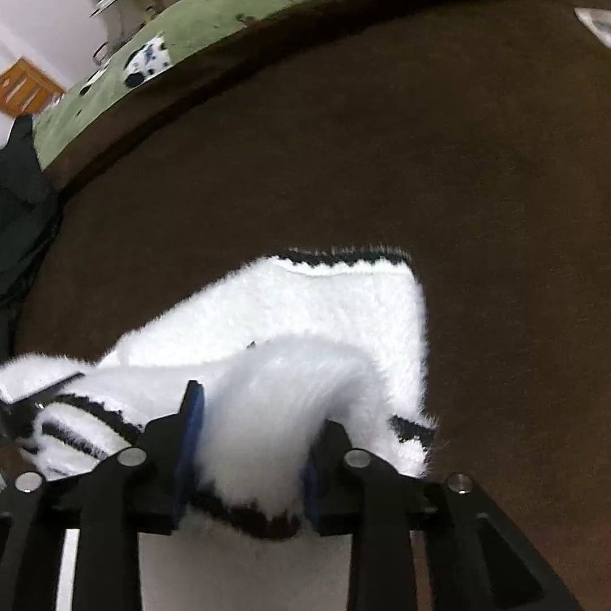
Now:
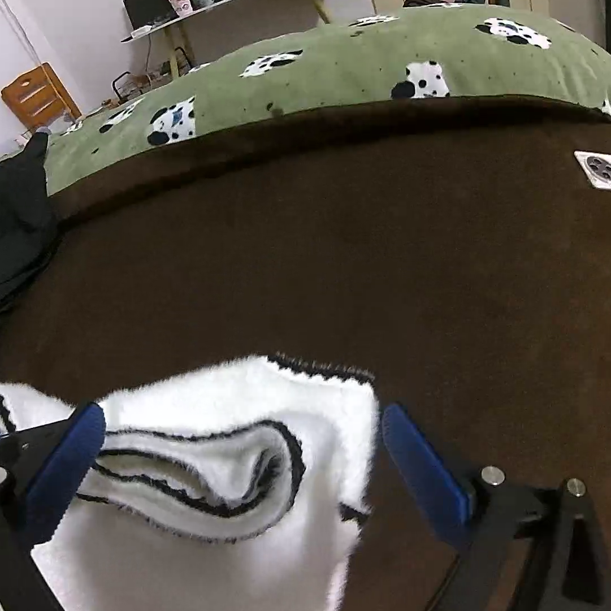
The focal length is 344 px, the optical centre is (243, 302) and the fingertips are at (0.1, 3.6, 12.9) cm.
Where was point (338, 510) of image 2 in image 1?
[394, 427]
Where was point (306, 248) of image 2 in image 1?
[305, 143]
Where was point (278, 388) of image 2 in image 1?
[296, 288]
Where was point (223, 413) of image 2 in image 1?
[238, 331]
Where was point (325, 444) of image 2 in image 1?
[363, 345]
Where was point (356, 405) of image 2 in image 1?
[394, 291]
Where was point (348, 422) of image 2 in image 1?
[387, 314]
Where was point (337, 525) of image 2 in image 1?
[396, 449]
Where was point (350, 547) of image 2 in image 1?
[415, 476]
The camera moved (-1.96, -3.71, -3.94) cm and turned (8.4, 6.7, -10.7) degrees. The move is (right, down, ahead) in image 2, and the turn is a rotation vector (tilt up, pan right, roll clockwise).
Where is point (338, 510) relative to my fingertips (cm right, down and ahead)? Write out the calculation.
In image 1: (394, 427)
Lens distortion: too large to triangulate
Depth by eye ≈ 18.3 cm
Right of the camera ≈ 6.0 cm
Down from the camera ≈ 13.2 cm
From the fingertips = (right, down, depth) - fingertips = (6.0, 13.2, 18.3) - (0.1, 3.6, 12.9) = (5.9, 9.6, 5.4) cm
Between the fingers? no
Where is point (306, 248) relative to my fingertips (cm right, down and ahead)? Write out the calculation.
In image 1: (305, 143)
Lens distortion: too large to triangulate
Depth by eye ≈ 34.9 cm
Right of the camera ≈ 6.5 cm
Down from the camera ≈ -5.6 cm
From the fingertips = (right, down, depth) - fingertips = (6.5, -5.6, 34.9) - (0.1, 3.6, 12.9) = (6.4, -9.2, 22.0) cm
Between the fingers? no
